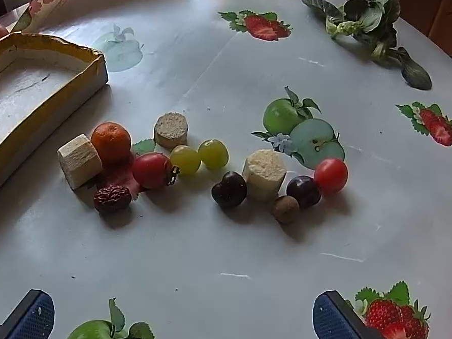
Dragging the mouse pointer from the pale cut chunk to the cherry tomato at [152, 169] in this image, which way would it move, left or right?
Right
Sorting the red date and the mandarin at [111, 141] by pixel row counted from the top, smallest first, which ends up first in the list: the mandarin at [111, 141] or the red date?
The mandarin
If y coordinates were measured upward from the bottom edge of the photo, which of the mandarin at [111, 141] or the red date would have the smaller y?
The red date
